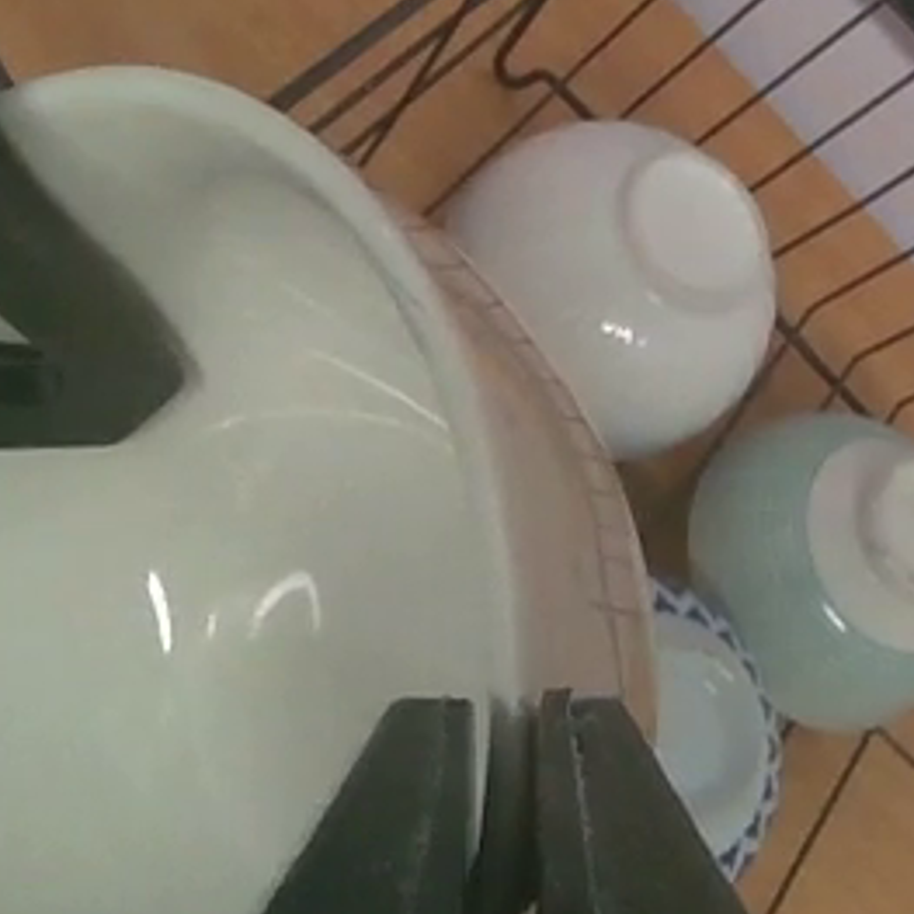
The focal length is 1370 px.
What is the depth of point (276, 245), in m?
0.146
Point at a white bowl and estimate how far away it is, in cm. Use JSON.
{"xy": [627, 245], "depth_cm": 42.0}
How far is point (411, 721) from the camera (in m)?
0.085
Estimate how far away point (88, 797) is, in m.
0.145
